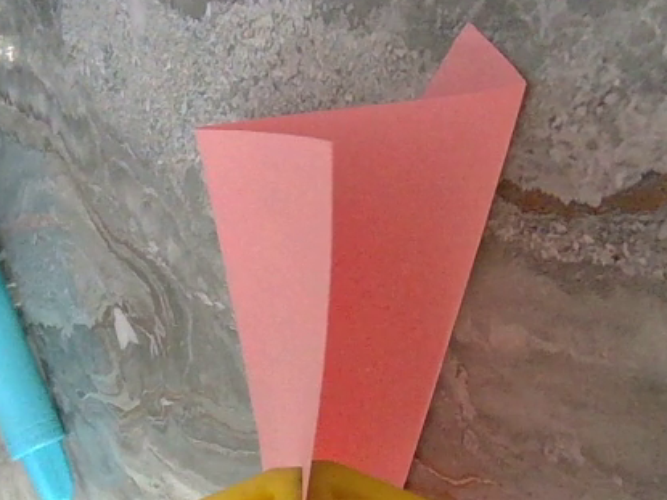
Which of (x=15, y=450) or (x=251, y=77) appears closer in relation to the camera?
(x=251, y=77)

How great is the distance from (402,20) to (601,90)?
39mm

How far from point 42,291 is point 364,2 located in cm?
28.0

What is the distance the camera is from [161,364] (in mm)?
233

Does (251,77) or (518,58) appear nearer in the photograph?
(518,58)

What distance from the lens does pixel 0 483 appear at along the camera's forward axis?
622mm

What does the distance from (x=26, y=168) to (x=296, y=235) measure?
23.8 cm

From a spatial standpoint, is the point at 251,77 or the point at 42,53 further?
the point at 42,53

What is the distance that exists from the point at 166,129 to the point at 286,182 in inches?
3.32

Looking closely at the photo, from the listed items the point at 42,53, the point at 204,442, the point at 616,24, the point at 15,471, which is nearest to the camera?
the point at 616,24

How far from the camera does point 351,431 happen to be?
0.132 meters

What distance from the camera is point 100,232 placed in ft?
0.819

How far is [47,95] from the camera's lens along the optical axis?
0.852 feet

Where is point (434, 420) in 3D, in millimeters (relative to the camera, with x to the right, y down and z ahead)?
(21, 36, 132)

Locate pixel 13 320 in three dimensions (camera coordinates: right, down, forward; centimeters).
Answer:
(-19.5, 4.3, 36.9)

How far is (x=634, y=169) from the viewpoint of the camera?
91mm

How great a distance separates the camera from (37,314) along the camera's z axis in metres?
0.354

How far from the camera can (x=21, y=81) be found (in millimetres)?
281

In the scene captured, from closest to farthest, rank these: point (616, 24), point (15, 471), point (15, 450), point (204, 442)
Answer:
point (616, 24)
point (204, 442)
point (15, 450)
point (15, 471)

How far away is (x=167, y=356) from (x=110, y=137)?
8.2 cm

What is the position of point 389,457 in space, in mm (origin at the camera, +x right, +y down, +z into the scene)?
(12, 45, 137)

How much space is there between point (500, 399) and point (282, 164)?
0.197 feet

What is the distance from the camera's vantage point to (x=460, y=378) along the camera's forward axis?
12.4 centimetres
